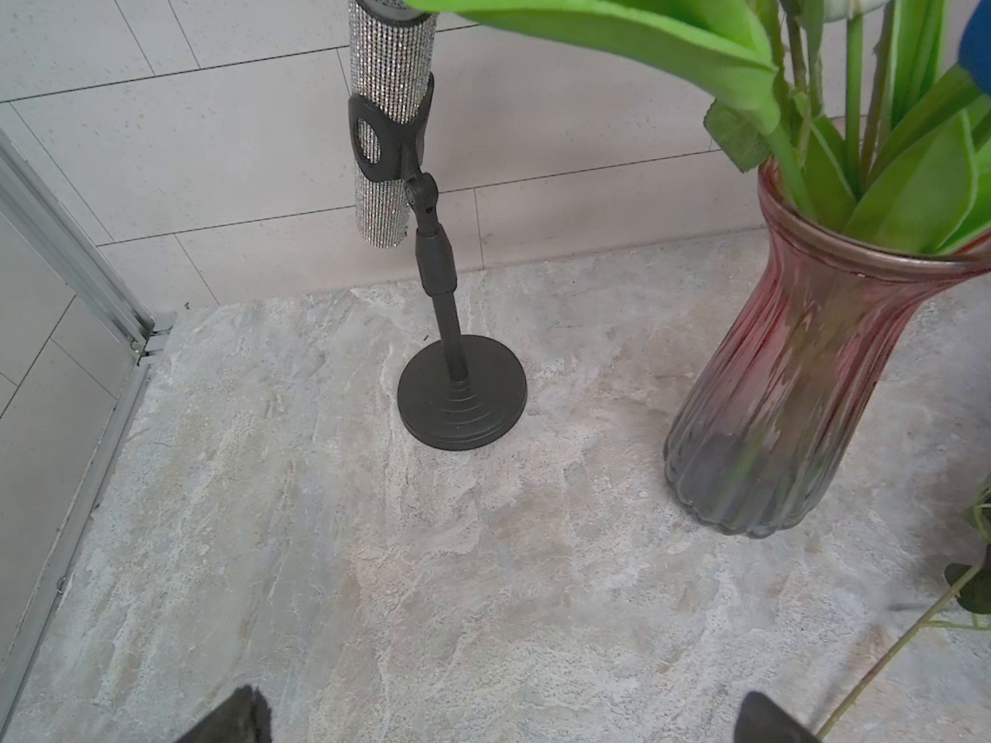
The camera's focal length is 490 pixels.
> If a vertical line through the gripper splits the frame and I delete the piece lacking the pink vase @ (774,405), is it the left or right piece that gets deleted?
Left.
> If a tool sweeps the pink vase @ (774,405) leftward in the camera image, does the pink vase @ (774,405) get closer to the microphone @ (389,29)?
Yes.
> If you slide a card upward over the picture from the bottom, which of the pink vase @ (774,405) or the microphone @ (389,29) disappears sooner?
The pink vase.
